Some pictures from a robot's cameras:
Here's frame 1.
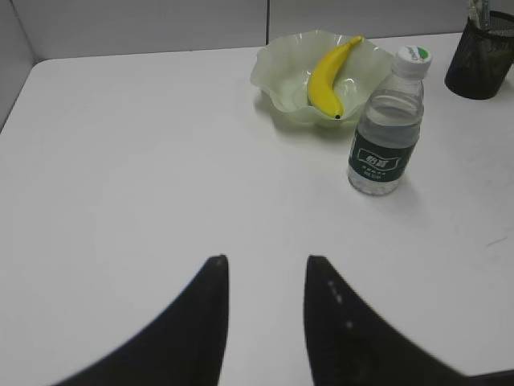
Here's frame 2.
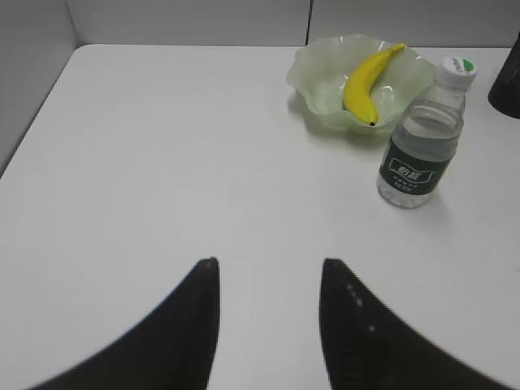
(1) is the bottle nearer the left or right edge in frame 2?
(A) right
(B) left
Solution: A
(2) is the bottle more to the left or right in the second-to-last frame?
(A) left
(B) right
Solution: B
